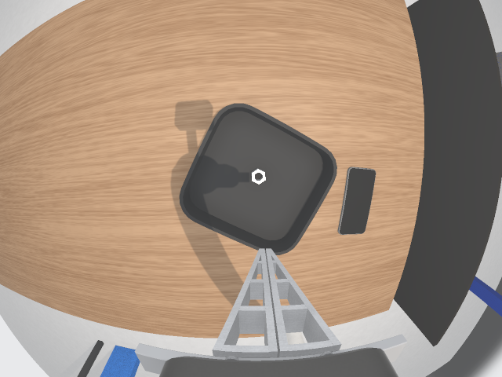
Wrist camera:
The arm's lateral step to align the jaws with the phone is 9in right.
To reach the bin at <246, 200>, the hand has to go left.
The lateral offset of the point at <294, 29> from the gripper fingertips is 3in right.
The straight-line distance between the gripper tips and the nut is 10in.
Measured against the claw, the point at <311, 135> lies right.
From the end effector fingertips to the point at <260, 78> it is 13in.
